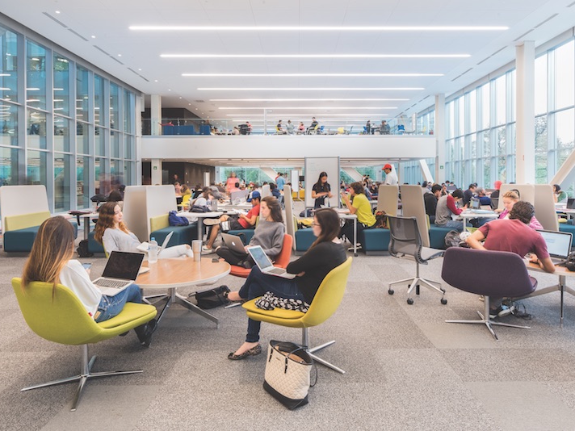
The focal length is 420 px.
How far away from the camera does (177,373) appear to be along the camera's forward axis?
304 cm

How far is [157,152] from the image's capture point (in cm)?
1887

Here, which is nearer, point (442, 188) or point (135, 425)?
point (135, 425)

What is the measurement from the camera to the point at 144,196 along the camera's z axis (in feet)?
24.4

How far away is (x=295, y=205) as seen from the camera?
808 inches

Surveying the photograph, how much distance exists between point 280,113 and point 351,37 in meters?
12.4

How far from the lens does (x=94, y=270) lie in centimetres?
655

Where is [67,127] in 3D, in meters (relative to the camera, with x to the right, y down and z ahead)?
(-7.27, -2.89, 13.78)

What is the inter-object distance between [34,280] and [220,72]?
13.8 meters

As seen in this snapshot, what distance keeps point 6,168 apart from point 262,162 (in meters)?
13.3

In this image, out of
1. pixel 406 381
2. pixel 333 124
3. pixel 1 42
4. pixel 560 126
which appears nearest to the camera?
pixel 406 381

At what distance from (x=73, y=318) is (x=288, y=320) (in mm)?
1331

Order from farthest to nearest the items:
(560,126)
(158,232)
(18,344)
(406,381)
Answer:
(560,126)
(158,232)
(18,344)
(406,381)

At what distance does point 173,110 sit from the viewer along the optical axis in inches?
936

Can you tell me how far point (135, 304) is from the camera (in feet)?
10.6

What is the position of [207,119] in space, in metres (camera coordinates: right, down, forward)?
(-3.52, -4.24, 18.43)

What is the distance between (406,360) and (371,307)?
4.75ft

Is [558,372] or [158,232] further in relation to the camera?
[158,232]

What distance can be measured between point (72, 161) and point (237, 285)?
11.0 metres

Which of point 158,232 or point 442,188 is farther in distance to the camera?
point 442,188

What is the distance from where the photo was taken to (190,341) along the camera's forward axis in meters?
3.66

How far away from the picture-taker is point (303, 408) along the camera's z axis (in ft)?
8.37

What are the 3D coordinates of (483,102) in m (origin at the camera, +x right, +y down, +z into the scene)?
(8.63, -4.96, 18.20)
